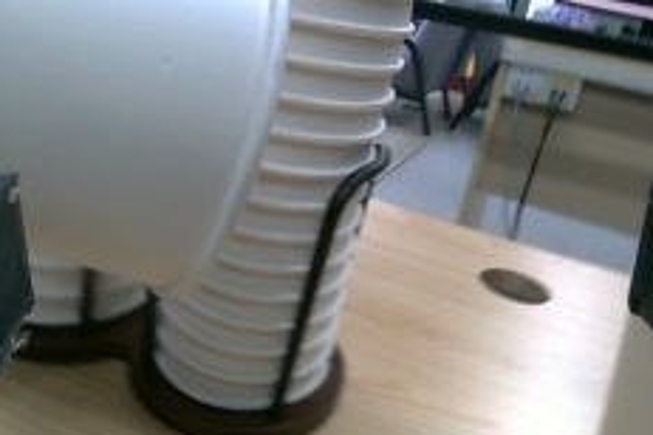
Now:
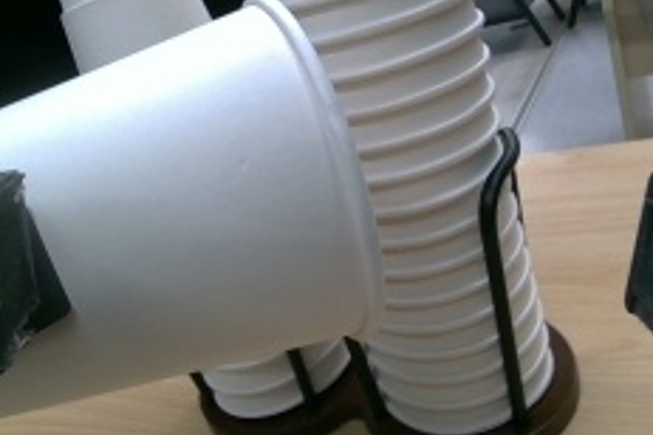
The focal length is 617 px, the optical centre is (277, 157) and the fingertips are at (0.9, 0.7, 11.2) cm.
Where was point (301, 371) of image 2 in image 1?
[87, 292]
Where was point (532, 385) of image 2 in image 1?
[299, 385]
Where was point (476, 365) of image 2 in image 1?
[258, 345]
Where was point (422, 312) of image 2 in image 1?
[236, 273]
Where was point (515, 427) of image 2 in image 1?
[267, 417]
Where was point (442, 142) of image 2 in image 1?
[326, 119]
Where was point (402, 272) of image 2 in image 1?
[242, 230]
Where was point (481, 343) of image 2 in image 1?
[274, 326]
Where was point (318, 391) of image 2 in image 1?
[96, 318]
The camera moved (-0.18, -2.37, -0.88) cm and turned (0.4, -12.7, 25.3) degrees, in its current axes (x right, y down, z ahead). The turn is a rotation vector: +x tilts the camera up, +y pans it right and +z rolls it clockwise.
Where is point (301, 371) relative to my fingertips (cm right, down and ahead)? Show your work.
In image 1: (87, 292)
Lens distortion: small
With the camera's turn undone = (87, 292) rotated by (-0.4, 12.7, -25.3) degrees = (298, 329)
Parallax in y = 329 − 371 = -42 px
Pixels from centre = 329 − 157 = 172 px
Depth = (focal length × move down − pixels from centre × move ahead) / parallax = (617 × (-2.37) − 172 × (-0.88)) / (-42) = (-1462.29 − (-151.36)) / (-42) = -1310.93 / (-42) = 31.2 cm
Right of the camera = (x − centre x) × depth / focal length = (301 − 277) × 31.2 / 617 = 1.2 cm
Down from the camera = (y − centre y) × depth / focal length = (371 − 157) × 31.2 / 617 = 10.8 cm
From the fingertips = (right, down, depth) − fingertips = (1.2, 10.8, 31.2) − (0.9, 0.7, 11.2) = (0.3, 10.1, 20.0) cm
Between the fingers? no
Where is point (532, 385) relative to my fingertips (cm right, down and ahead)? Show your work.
In image 1: (299, 385)
Lens distortion: small
With the camera's turn undone = (299, 385) rotated by (-0.4, 12.7, -25.3) degrees = (539, 338)
Parallax in y = 338 − 385 = -47 px
Pixels from centre = 338 − 157 = 181 px
Depth = (focal length × move down − pixels from centre × move ahead) / parallax = (617 × (-2.37) − 181 × (-0.88)) / (-47) = (-1462.29 − (-159.28)) / (-47) = -1303.01 / (-47) = 27.7 cm
Right of the camera ≈ 11.6 cm
Down from the camera ≈ 10.3 cm
From the fingertips = (right, down, depth) − fingertips = (11.6, 10.3, 27.7) − (0.9, 0.7, 11.2) = (10.7, 9.6, 16.5) cm
Between the fingers? no
